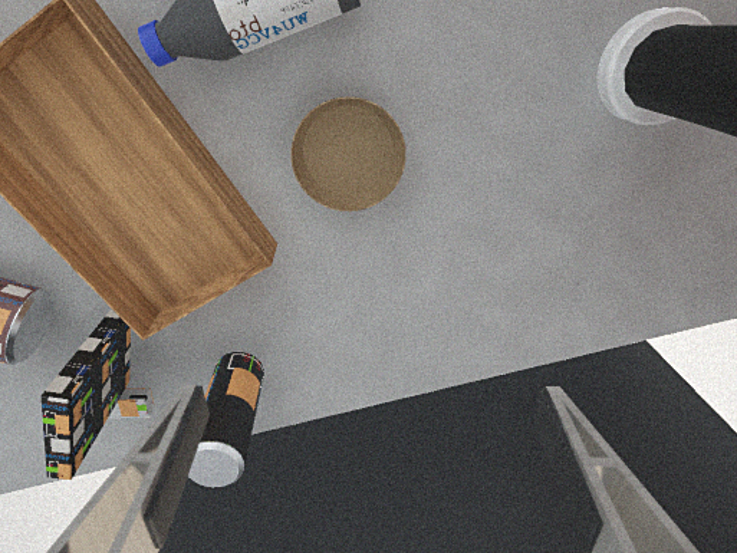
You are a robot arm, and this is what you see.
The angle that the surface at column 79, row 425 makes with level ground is 90 deg.
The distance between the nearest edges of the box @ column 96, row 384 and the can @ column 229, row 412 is 9.1 centimetres.
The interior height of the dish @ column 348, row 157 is 1.9 centimetres.
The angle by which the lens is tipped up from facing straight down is 28 deg.
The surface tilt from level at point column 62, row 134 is 0 deg.
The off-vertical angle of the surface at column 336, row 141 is 90 deg.
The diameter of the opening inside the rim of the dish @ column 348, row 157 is 9.6 centimetres.
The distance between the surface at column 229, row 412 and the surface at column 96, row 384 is 12.2 centimetres.
